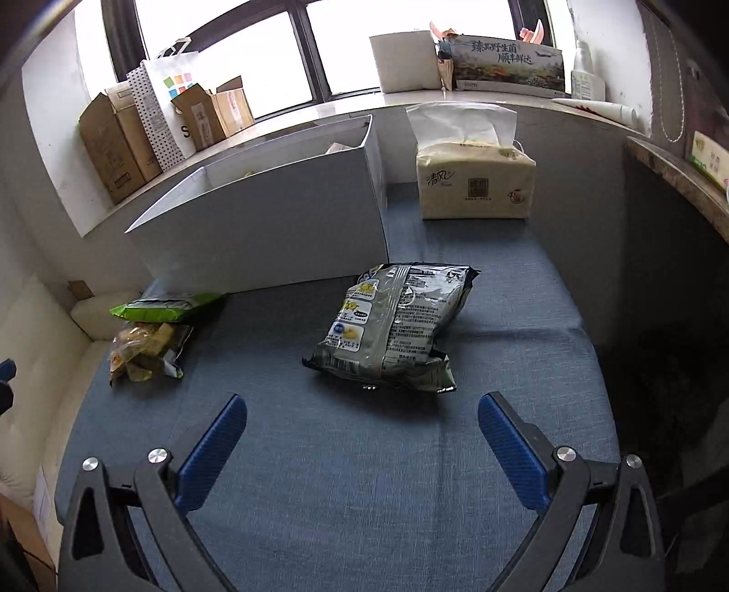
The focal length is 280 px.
Who's farther from the camera here, the point at (252,543) or the point at (324,257)? It's the point at (324,257).
Guess how far the tissue pack at (474,182) is from the lens. Use centimeters. The depth is 25.8 centimeters.
Relative to the camera, is the point at (509,360) nearer than the box at (273,227)? yes
Guess how far the point at (344,130) is from the lens. Use centimeters. Estimated at 32.5 centimeters.
